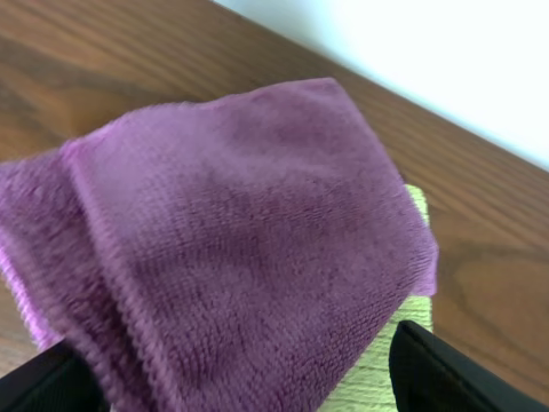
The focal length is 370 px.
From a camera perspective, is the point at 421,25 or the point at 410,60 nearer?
the point at 421,25

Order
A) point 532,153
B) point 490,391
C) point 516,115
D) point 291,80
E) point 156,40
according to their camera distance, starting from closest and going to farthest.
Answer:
point 490,391 < point 156,40 < point 291,80 < point 516,115 < point 532,153

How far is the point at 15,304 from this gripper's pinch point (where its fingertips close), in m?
0.130

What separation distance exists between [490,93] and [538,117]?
0.143 feet

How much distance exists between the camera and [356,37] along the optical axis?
0.828 feet

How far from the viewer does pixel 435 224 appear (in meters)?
0.250

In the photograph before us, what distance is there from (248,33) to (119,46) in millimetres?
77

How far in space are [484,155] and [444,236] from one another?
74 mm

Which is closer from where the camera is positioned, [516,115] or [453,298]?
[453,298]

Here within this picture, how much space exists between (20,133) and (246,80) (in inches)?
4.91

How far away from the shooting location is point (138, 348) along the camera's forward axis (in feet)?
0.283

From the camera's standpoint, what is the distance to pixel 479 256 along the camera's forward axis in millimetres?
257

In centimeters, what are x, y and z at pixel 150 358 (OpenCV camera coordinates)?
(-2.9, 3.6, 8.5)

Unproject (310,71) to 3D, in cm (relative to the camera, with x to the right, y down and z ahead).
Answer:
(2.3, -8.6, 23.9)

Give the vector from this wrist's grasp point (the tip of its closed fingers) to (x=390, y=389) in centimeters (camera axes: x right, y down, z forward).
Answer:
(6.5, 5.8, 9.4)

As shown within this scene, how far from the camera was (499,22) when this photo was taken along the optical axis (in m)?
0.228

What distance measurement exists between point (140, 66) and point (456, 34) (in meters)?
0.198

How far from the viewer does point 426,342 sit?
0.080 metres

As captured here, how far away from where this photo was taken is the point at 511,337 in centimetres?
25.4

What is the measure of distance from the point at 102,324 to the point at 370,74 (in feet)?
0.824

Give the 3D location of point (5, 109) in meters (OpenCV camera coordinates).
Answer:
(-0.133, -0.048, 0.174)

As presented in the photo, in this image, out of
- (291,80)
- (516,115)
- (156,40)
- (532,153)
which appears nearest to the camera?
(156,40)

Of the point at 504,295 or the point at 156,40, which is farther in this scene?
the point at 504,295

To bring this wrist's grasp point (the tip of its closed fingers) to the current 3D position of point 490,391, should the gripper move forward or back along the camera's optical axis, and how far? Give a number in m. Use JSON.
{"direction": "back", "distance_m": 0.033}

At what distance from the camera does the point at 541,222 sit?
283mm

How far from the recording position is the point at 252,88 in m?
0.222

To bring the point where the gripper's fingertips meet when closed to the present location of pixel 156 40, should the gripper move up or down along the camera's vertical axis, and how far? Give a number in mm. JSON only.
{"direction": "up", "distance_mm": 128}
